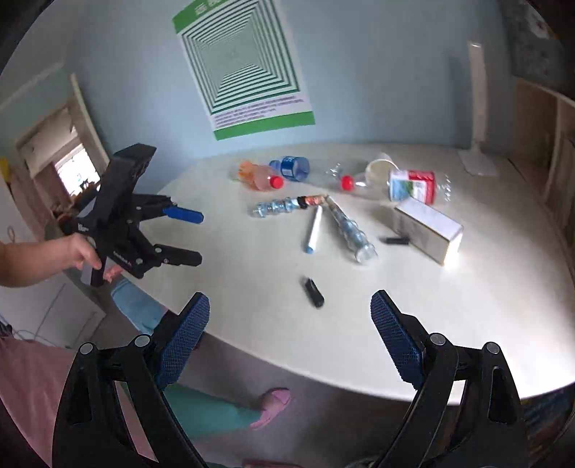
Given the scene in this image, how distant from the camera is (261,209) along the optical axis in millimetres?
470

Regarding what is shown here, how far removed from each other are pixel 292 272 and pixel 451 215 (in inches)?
12.44

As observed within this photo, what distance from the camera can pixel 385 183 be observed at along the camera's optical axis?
0.399 m

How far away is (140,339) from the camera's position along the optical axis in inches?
2.66

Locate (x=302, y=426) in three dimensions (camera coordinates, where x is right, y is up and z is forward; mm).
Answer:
(59, -802, 667)

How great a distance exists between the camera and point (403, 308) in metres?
0.250

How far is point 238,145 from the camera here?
35.67 inches

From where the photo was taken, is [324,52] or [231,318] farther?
[324,52]

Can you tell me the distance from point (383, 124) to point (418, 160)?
18.4cm

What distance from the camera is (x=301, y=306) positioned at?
30.1cm

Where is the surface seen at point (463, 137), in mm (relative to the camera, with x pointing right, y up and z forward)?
(550, 306, 484)

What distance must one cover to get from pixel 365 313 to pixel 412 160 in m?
0.460

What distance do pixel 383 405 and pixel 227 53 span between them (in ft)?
4.953

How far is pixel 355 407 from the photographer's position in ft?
2.231

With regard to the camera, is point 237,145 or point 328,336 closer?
point 328,336

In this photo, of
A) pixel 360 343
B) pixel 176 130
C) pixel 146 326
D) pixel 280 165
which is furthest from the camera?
pixel 176 130

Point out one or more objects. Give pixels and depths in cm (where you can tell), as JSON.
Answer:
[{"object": "white lamp", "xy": [477, 108]}, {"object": "green poster", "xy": [247, 68], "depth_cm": 63.9}]

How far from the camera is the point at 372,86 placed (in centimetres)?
53.4
